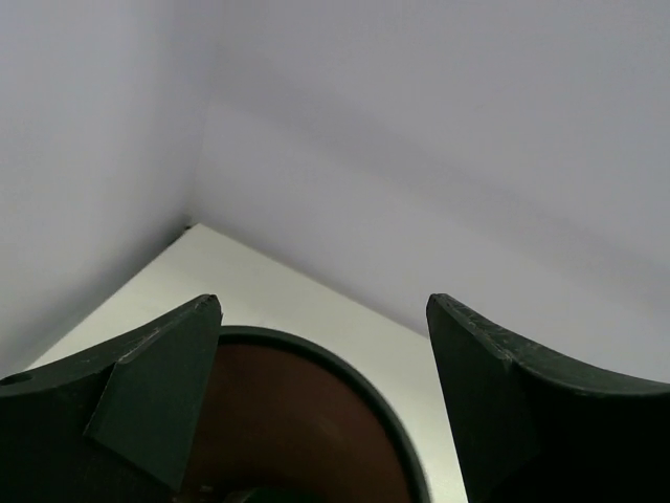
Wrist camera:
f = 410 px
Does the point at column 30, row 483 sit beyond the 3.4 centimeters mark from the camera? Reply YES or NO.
YES
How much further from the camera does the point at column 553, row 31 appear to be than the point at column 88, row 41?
around 8.5 centimeters
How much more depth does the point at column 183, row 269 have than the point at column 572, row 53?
around 18.3 centimeters
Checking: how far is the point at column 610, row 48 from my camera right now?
around 42.9 centimeters
